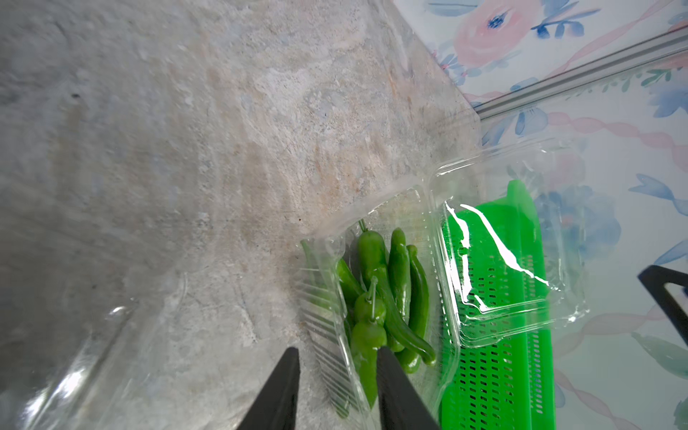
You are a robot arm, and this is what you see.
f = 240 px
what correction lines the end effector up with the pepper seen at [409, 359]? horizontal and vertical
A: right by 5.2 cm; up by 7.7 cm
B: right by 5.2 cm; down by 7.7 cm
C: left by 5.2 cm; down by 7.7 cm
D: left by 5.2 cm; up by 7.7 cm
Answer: B
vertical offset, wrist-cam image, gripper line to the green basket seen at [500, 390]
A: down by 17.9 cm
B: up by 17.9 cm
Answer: A
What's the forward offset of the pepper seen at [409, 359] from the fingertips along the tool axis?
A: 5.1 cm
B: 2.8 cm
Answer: A
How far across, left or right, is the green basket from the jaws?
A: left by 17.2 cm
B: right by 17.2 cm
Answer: B
